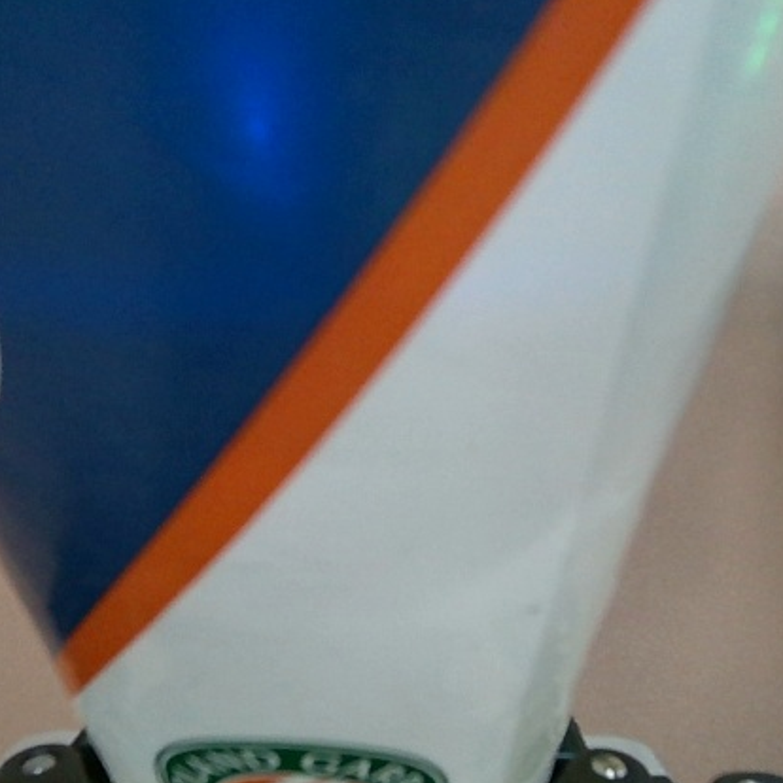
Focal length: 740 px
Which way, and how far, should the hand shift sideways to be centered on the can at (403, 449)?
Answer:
0.012 meters to the right.
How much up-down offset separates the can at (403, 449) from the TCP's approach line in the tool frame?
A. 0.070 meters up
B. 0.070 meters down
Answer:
A. 0.070 meters up
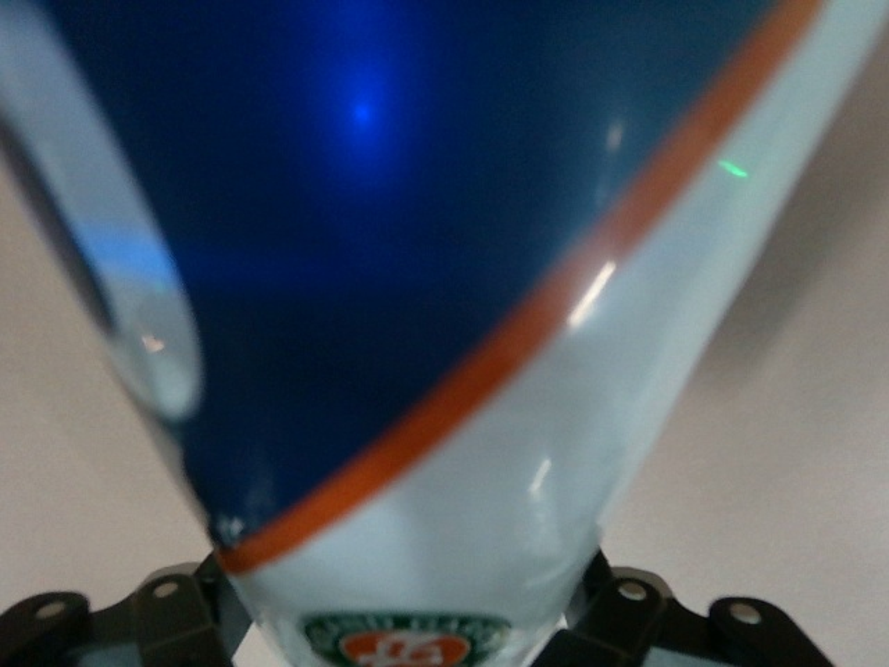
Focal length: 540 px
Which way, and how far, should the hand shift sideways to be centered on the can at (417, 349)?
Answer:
0.003 meters to the right.
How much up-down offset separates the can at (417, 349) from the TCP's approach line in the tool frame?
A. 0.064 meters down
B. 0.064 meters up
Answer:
B. 0.064 meters up
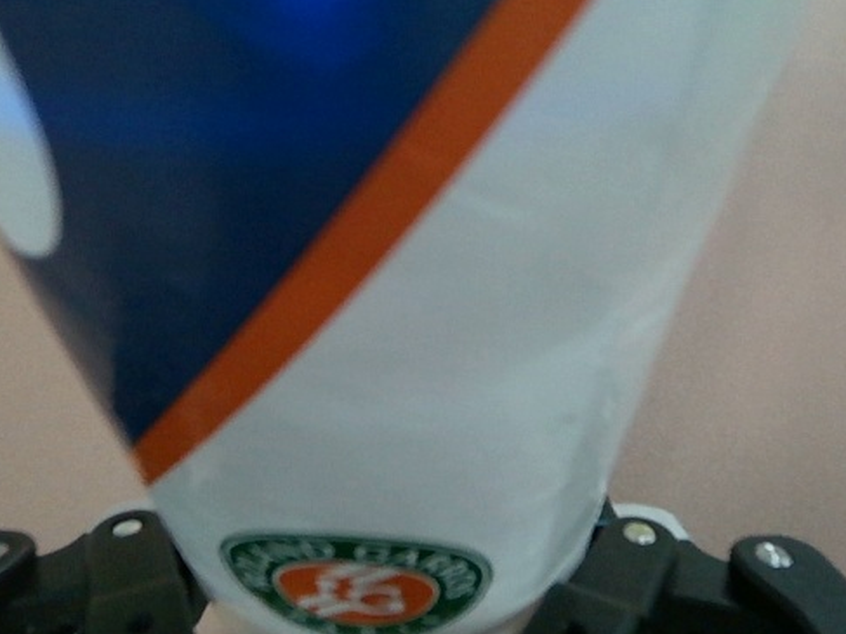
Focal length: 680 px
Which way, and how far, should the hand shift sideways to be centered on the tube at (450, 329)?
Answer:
0.012 meters to the right.
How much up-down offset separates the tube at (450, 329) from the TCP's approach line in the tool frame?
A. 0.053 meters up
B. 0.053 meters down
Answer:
A. 0.053 meters up
